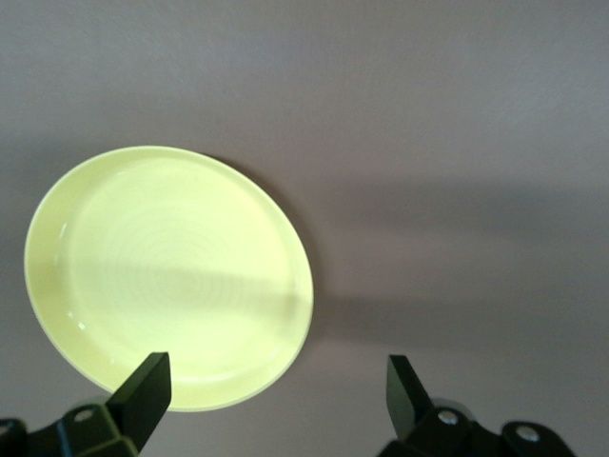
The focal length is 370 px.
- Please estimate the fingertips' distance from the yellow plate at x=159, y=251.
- 5 in
